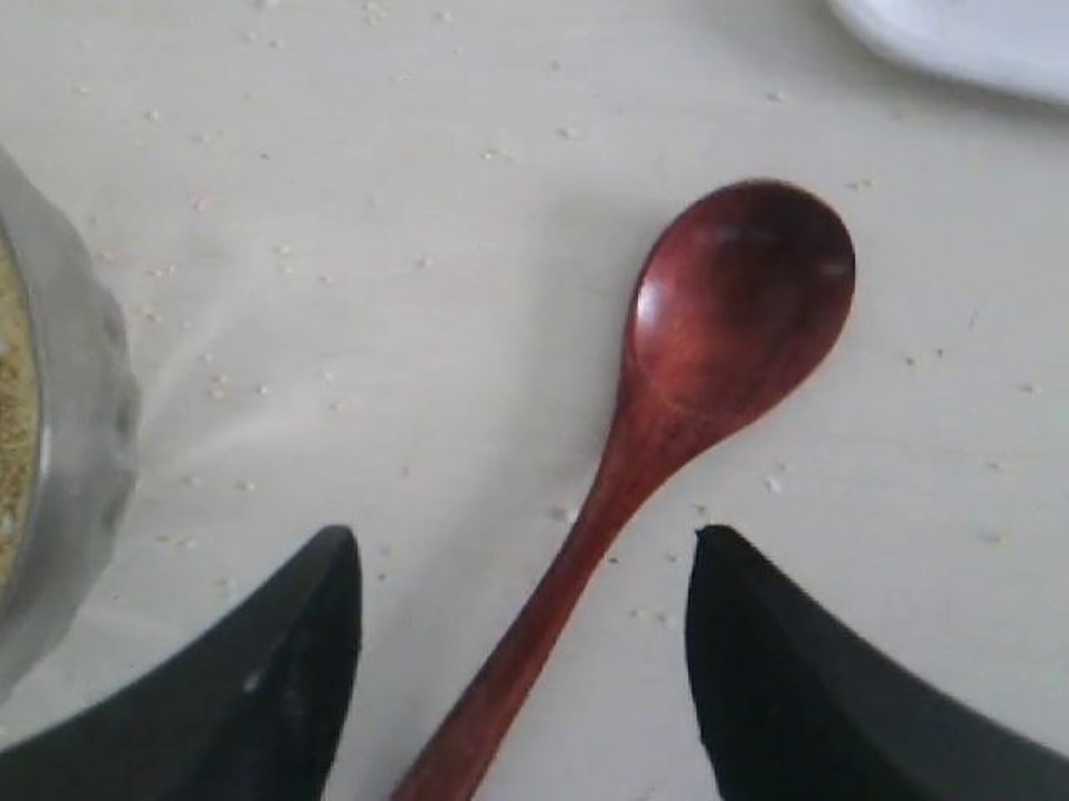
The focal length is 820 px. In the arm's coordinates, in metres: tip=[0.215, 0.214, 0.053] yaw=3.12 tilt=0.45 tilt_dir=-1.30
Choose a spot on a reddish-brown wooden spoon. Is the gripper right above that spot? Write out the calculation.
Reddish-brown wooden spoon: pixel (744, 292)
Spot straight below the gripper: (559, 534)
Gap right in the picture ≈ 0.038 m
Gap up in the picture ≈ 0.052 m
Picture right, in the arm's axes = (cos(yaw), sin(yaw)) = (cos(3.12), sin(3.12)) = (-1.000, 0.022)
Picture up, in the arm's axes = (-sin(yaw), cos(yaw)) = (-0.022, -1.000)
Move = gap right · picture right + gap up · picture up = 0.038 · (-1.000, 0.022) + 0.052 · (-0.022, -1.000) = (-0.039, -0.051) m
New position = tip + move = (0.215, 0.214) + (-0.039, -0.051) = (0.176, 0.163) m
Length of the move = √((-0.039)² + (-0.051)²) = 0.064 m
Lined up (within 0.02 m)? 0.064 ≥ 0.02, so no
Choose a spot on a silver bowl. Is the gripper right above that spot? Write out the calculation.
Silver bowl: pixel (87, 391)
Spot straight below the gripper: (559, 534)
Gap right in the picture ≈ -0.076 m
Gap up in the picture ≈ 0.026 m
Picture right, in the arm's axes = (cos(yaw), sin(yaw)) = (cos(3.12), sin(3.12)) = (-1.000, 0.022)
Picture up, in the arm's axes = (-sin(yaw), cos(yaw)) = (-0.022, -1.000)
Move = gap right · picture right + gap up · picture up = -0.076 · (-1.000, 0.022) + 0.026 · (-0.022, -1.000) = (0.075, -0.028) m
New position = tip + move = (0.215, 0.214) + (0.075, -0.028) = (0.290, 0.186) m
Length of the move = √(0.075² + (-0.028)²) = 0.080 m
Lined up (within 0.02 m)? 0.080 ≥ 0.02, so no
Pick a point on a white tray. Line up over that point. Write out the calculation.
White tray: pixel (989, 42)
Spot straight below the gripper: (559, 534)
Gap right in the picture ≈ 0.091 m
Gap up in the picture ≈ 0.108 m
Picture right, in the arm's axes = (cos(yaw), sin(yaw)) = (cos(3.12), sin(3.12)) = (-1.000, 0.022)
Picture up, in the arm's axes = (-sin(yaw), cos(yaw)) = (-0.022, -1.000)
Move = gap right · picture right + gap up · picture up = 0.091 · (-1.000, 0.022) + 0.108 · (-0.022, -1.000) = (-0.093, -0.106) m
New position = tip + move = (0.215, 0.214) + (-0.093, -0.106) = (0.122, 0.108) m
Length of the move = √((-0.093)² + (-0.106)²) = 0.141 m
Lined up before the move (within 0.02 m)? 0.141 ≥ 0.02, so no
